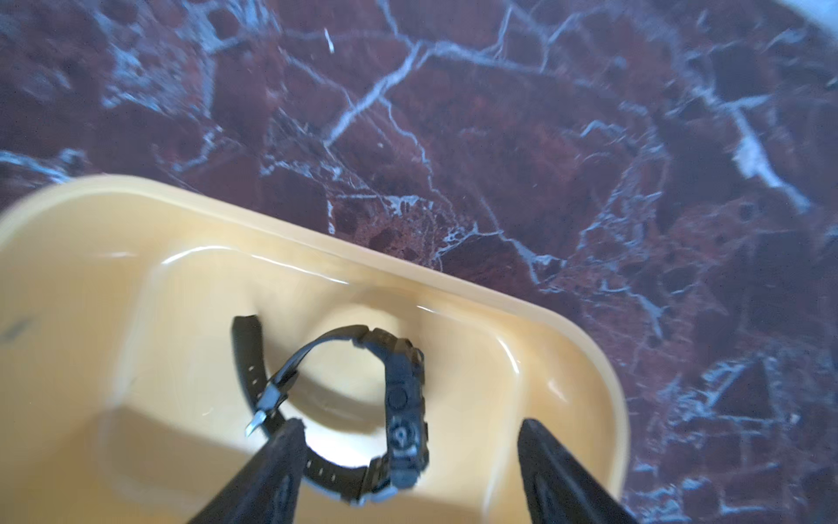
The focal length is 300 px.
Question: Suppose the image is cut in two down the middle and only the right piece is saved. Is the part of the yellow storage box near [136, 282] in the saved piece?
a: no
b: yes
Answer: a

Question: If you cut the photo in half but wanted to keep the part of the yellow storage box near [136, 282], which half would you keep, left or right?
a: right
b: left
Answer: b

